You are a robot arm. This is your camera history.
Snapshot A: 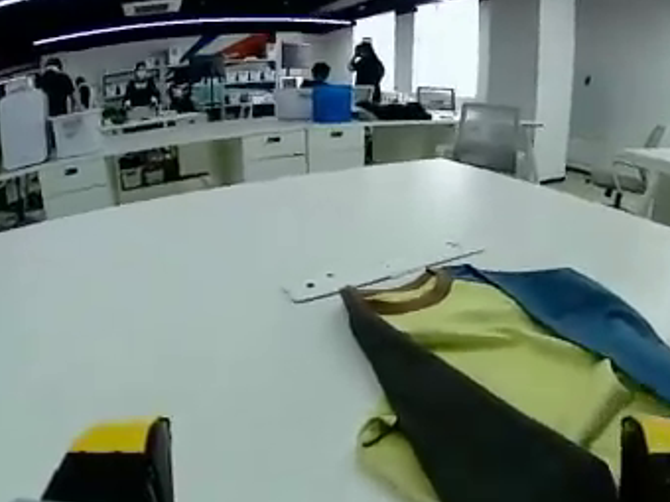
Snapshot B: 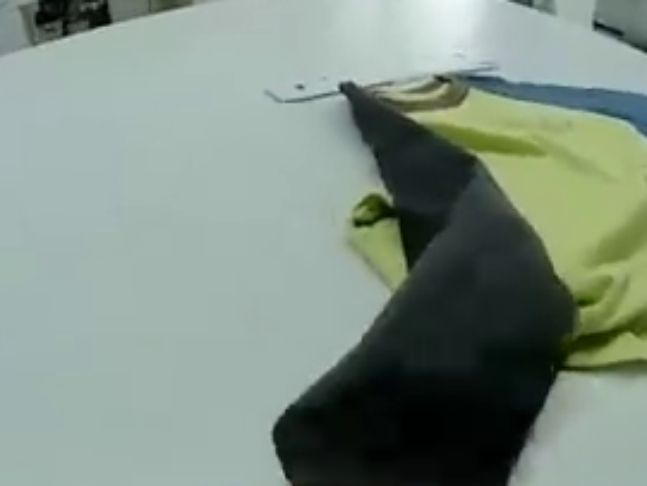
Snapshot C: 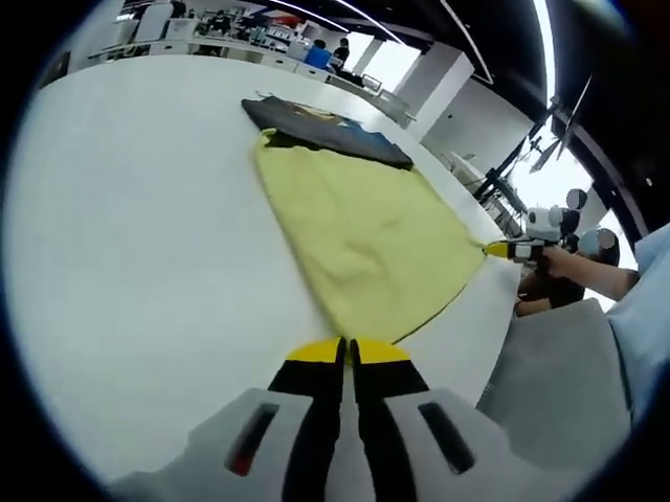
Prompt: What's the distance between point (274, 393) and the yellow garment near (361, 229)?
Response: Straight-line distance, point (274, 393) to the yellow garment near (361, 229): 0.5 ft.

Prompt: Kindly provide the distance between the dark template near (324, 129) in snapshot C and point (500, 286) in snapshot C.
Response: A straight line from the dark template near (324, 129) in snapshot C to point (500, 286) in snapshot C would be 1.4 ft long.

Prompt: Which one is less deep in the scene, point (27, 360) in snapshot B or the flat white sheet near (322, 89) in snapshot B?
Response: In the depth comparison of point (27, 360) in snapshot B and the flat white sheet near (322, 89) in snapshot B, the closer one is point (27, 360) in snapshot B.

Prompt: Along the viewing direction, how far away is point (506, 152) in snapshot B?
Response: Along the camera's viewing axis, point (506, 152) in snapshot B is 1.2 ft out.

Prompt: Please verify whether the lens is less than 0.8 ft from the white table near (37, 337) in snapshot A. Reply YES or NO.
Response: NO.

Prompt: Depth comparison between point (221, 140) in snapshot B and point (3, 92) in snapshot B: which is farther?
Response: Depth comparison of point (221, 140) in snapshot B and point (3, 92) in snapshot B: the farther is point (3, 92) in snapshot B.

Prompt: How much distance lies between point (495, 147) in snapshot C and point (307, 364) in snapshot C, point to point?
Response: The segment joining point (495, 147) in snapshot C and point (307, 364) in snapshot C has a length of 16.6 ft.

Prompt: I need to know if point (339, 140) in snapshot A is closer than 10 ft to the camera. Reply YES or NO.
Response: YES.

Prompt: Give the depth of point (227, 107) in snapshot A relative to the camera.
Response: Point (227, 107) in snapshot A has a depth from the camera of 16.7 ft.

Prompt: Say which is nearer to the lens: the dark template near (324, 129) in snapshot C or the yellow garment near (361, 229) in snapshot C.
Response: When the dark template near (324, 129) in snapshot C and the yellow garment near (361, 229) in snapshot C are compared by distance to the camera, the closer is the yellow garment.

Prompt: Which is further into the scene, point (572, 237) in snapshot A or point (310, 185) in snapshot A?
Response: Of the pair point (572, 237) in snapshot A and point (310, 185) in snapshot A, the one farther out is point (310, 185) in snapshot A.

